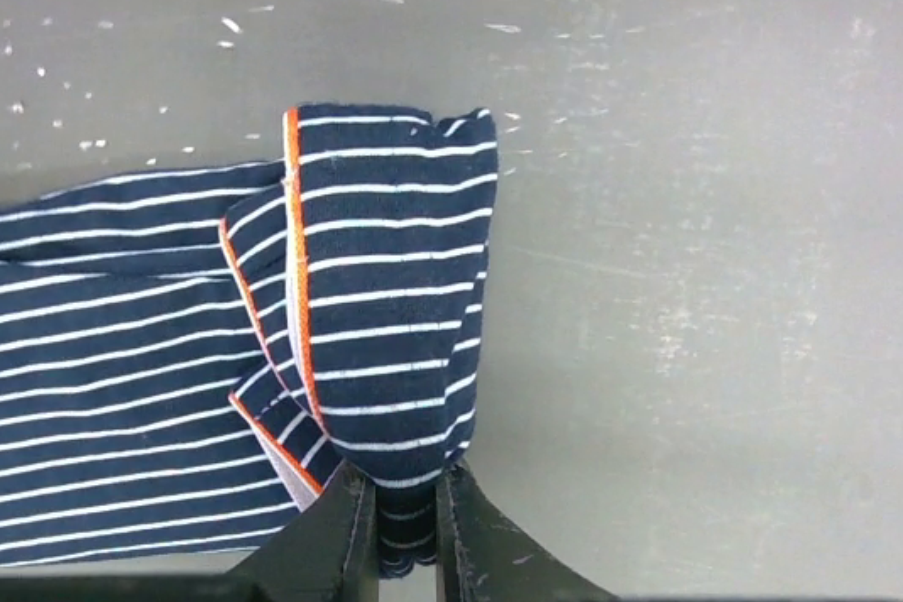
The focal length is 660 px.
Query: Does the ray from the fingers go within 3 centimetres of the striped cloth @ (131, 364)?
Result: No
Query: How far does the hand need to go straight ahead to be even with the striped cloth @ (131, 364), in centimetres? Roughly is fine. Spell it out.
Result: Two centimetres
